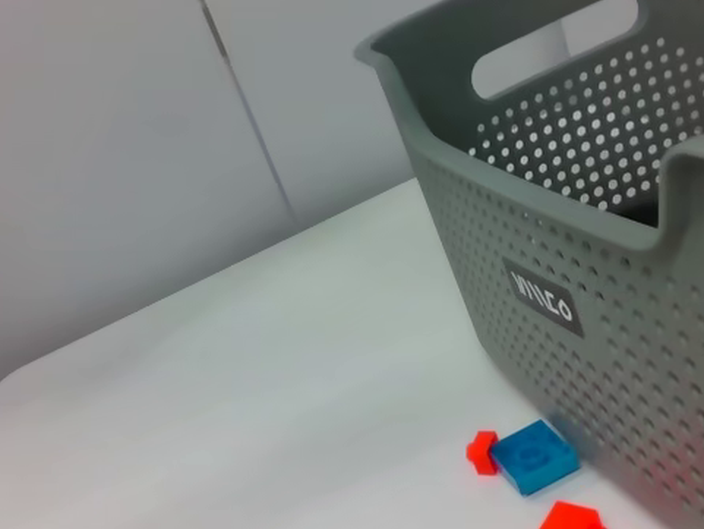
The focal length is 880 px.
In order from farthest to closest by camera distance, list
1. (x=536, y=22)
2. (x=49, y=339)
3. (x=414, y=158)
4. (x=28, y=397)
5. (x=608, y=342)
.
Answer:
1. (x=49, y=339)
2. (x=28, y=397)
3. (x=536, y=22)
4. (x=414, y=158)
5. (x=608, y=342)

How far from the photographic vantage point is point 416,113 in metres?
0.40

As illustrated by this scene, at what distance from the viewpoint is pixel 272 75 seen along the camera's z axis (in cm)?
75.7

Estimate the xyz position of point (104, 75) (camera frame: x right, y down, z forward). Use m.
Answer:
(-0.200, -0.153, 0.716)

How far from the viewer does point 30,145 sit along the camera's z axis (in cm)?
71.9

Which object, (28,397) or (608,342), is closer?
(608,342)

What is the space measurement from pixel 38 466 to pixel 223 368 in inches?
5.26

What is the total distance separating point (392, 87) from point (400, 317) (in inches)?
8.37

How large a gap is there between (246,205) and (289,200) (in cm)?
3.9

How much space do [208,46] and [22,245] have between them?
22.9 cm

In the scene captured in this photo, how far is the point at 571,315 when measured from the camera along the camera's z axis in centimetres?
32.7

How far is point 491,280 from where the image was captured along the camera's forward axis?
0.40 m

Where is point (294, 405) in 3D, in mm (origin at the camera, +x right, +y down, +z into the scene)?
(-34, 84, 531)

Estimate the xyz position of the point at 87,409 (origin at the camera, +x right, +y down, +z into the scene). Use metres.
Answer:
(-0.187, 0.102, 0.625)

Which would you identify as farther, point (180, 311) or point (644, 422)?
point (180, 311)

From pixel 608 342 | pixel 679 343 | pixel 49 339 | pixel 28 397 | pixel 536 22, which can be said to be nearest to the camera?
pixel 679 343

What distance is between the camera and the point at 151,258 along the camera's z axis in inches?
30.71

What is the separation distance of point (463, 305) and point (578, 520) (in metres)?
0.22

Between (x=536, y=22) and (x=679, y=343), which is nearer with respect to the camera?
(x=679, y=343)

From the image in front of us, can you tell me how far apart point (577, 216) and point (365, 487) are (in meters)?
0.22

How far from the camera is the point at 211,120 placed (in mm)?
754

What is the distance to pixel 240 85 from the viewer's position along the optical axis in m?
0.75

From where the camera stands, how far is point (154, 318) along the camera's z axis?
28.51 inches
